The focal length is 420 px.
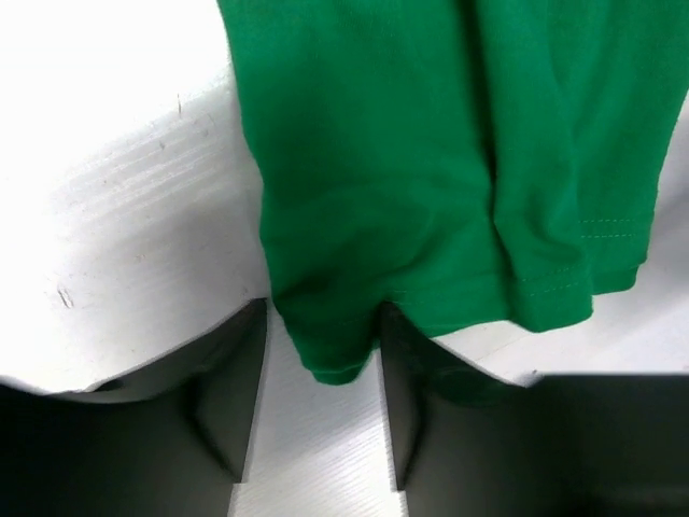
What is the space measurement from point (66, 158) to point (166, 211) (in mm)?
29

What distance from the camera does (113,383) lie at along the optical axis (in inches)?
2.99

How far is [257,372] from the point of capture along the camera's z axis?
0.441 feet

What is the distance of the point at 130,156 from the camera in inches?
4.72

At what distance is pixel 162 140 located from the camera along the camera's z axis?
0.120 meters

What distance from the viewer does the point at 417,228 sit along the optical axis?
0.146 metres

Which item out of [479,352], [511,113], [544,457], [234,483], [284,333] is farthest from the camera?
[479,352]

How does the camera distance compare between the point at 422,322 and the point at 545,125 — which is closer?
the point at 545,125

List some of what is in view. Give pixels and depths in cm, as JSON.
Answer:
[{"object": "green cloth", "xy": [431, 163], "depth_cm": 13.9}]

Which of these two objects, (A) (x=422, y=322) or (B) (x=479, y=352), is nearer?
(A) (x=422, y=322)

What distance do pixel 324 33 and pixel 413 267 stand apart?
8.1 cm

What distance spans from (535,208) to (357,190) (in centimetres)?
6.5

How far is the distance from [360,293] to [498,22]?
0.094m

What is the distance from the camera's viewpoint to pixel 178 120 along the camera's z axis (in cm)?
11.9

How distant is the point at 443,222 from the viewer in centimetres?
14.8

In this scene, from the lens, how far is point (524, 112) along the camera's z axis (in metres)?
0.133

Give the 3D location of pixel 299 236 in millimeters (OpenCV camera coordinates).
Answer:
(-12, -8, 137)

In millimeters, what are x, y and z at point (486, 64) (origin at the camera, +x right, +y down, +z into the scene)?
(46, -60, 128)
